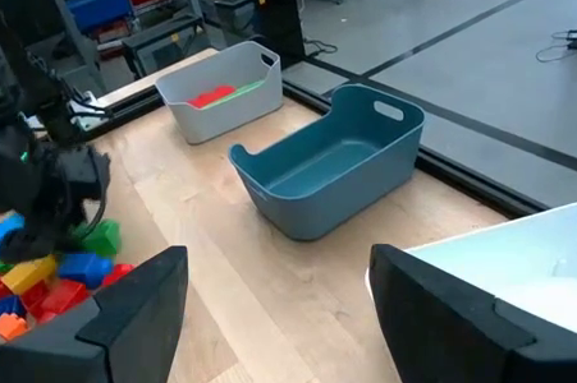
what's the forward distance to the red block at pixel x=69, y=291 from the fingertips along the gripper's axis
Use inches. 11.0 inches ahead.
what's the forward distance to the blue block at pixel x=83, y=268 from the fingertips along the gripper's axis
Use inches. 11.4 inches ahead.
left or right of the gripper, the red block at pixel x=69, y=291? left
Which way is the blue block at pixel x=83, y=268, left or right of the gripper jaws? The blue block at pixel x=83, y=268? left.
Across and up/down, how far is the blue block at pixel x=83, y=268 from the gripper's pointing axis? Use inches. Shift 7.1 inches left and 7.0 inches down.
